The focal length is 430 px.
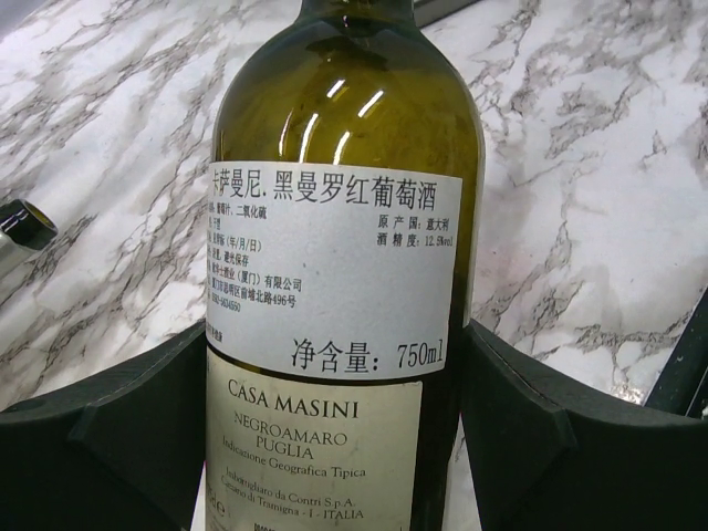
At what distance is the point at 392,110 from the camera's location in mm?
92

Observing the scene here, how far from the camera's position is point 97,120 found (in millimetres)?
396

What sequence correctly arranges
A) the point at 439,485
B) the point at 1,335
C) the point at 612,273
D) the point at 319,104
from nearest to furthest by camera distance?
the point at 319,104 < the point at 439,485 < the point at 612,273 < the point at 1,335

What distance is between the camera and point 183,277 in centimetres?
30.1

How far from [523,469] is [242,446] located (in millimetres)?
62

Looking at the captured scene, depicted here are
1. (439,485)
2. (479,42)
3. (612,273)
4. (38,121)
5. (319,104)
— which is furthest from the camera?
(38,121)

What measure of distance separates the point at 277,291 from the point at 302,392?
0.02 metres

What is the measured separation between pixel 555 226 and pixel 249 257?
0.755 ft

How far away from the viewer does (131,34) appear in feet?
1.48

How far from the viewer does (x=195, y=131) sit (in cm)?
36.6

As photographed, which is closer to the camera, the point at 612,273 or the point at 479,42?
the point at 612,273

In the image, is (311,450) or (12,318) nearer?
(311,450)

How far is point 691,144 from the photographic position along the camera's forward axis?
0.921ft

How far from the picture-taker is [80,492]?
6.9 cm

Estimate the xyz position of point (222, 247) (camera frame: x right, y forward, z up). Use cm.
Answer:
(-3.2, 10.2, 0.6)

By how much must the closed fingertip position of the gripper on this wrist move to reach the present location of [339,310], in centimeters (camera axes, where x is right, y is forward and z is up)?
(0.3, -5.7, 1.0)

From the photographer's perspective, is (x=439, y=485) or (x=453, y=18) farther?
(x=453, y=18)

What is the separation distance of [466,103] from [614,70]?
0.29 m

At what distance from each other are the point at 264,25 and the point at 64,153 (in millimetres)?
220

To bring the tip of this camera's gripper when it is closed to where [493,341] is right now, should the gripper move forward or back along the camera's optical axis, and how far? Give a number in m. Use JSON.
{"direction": "back", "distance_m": 0.032}

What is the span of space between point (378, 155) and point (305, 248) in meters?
0.02

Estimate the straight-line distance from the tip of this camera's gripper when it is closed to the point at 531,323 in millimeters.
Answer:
144

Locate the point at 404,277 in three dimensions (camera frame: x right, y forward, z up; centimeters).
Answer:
(1.0, 9.4, -0.1)

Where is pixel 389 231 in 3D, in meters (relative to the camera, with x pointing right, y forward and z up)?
(0.007, 0.091, 0.008)

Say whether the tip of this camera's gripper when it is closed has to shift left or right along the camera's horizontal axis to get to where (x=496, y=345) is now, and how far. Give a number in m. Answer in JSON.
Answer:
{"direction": "right", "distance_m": 0.043}

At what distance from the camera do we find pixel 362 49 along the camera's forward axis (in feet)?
0.32

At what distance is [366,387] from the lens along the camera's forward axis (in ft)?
0.31
